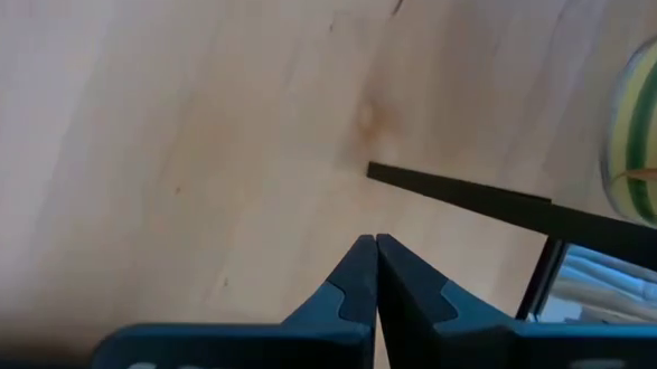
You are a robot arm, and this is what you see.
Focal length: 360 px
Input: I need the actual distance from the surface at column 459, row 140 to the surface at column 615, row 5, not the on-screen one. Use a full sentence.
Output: Between the surface at column 459, row 140 and the surface at column 615, row 5, the distance is 8.3 inches.
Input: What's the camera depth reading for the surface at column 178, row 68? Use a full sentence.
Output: The surface at column 178, row 68 appears at a camera distance of 8.0 inches.
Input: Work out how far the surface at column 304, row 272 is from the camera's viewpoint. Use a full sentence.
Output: The surface at column 304, row 272 appears at a camera distance of 10.1 inches.
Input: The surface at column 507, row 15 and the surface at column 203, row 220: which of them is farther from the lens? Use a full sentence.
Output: For the surface at column 507, row 15 versus the surface at column 203, row 220, the deeper object is the surface at column 507, row 15.
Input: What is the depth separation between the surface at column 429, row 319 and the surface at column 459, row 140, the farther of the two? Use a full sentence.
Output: The surface at column 459, row 140 is farther from the camera than the surface at column 429, row 319 by 9.0 inches.
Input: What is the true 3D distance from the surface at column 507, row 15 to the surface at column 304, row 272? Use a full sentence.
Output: The direct distance between the surface at column 507, row 15 and the surface at column 304, row 272 works out to 10.0 inches.
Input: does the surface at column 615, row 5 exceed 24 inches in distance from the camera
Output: No.
